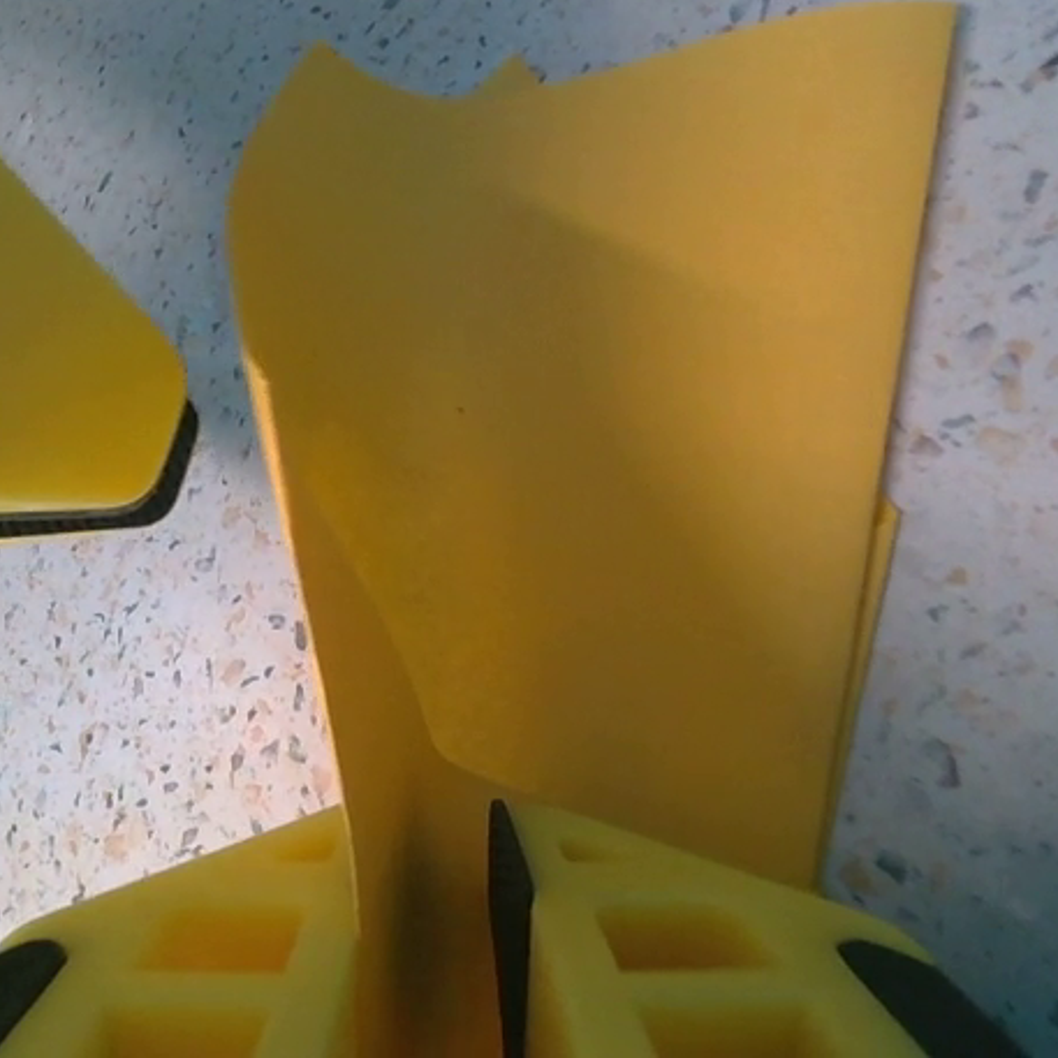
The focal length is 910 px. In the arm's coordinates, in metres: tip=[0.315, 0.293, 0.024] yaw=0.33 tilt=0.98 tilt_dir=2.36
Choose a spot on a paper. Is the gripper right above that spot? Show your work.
Paper: at (616, 364)
Going straight down, the gripper lands at: (454, 848)
Error right in the image ≈ 0.018 m
Error up in the image ≈ 0.057 m
Image right, in the arm's axes = (cos(yaw), sin(yaw)) = (cos(0.33), sin(0.33)) = (0.946, 0.324)
Image up, in the arm's axes = (-sin(yaw), cos(yaw)) = (-0.324, 0.946)
Move = error right * image right + error up * image up = 0.018 * (0.946, 0.324) + 0.057 * (-0.324, 0.946) = (-0.001, 0.060) m
Target = tip + move = (0.315, 0.293) + (-0.001, 0.060) = (0.314, 0.353) m
Length of the move = sqrt((-0.001)^2 + 0.060^2) = 0.060 m
Lined up (within 0.02 m)? 0.060 >= 0.02, so no
